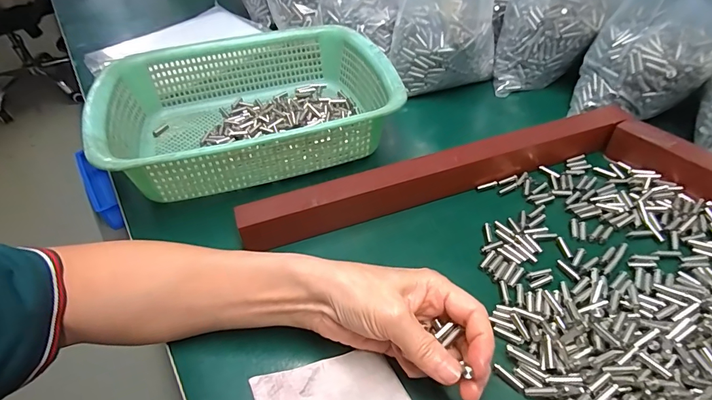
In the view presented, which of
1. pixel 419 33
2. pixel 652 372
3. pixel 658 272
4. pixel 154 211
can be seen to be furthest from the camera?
pixel 419 33

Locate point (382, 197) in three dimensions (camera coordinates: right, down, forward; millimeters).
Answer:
(24, -2, 359)

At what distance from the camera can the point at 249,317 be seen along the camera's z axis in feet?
0.899

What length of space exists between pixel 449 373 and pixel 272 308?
0.391 feet

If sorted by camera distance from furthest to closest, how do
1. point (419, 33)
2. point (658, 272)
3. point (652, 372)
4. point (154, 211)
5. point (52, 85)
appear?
point (52, 85), point (419, 33), point (154, 211), point (658, 272), point (652, 372)

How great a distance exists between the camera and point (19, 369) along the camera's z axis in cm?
25.1

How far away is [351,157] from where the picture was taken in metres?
0.420

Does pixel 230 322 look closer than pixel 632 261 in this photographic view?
Yes

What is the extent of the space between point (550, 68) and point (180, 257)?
467 mm

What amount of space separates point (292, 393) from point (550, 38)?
18.27 inches

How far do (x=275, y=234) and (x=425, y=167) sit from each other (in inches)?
5.80

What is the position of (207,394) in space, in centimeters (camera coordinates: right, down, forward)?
(-10.0, 13.1, 27.0)

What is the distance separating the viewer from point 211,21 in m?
0.672

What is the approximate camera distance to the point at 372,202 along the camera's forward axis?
0.359 metres

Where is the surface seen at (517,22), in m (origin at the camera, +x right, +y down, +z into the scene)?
(0.197, -0.217, 0.489)

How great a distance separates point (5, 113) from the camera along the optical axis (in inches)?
78.42

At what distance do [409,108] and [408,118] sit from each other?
0.013 m

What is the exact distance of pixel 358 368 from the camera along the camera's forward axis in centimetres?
27.3

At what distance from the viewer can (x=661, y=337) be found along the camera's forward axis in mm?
266

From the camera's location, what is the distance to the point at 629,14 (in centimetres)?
42.9

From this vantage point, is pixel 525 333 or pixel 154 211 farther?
pixel 154 211
